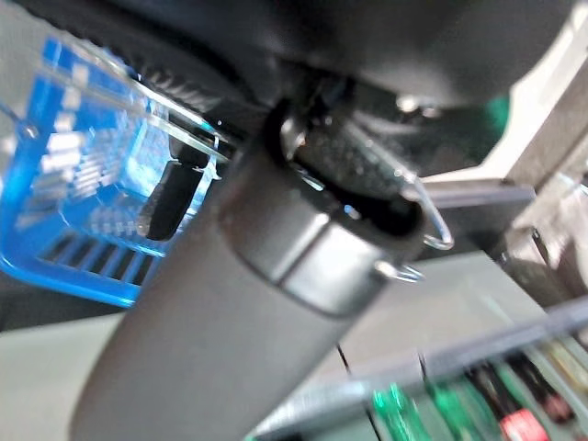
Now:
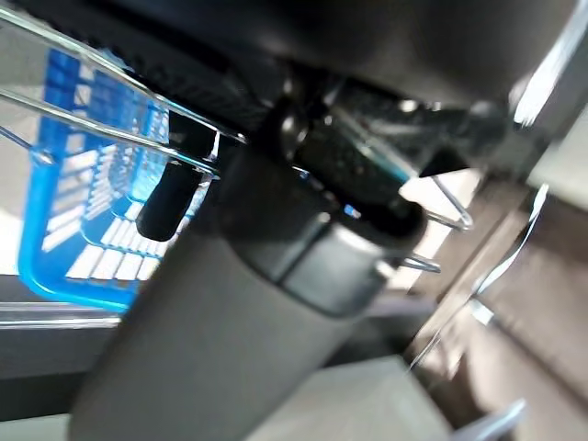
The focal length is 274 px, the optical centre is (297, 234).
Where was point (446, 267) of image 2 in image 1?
[553, 143]
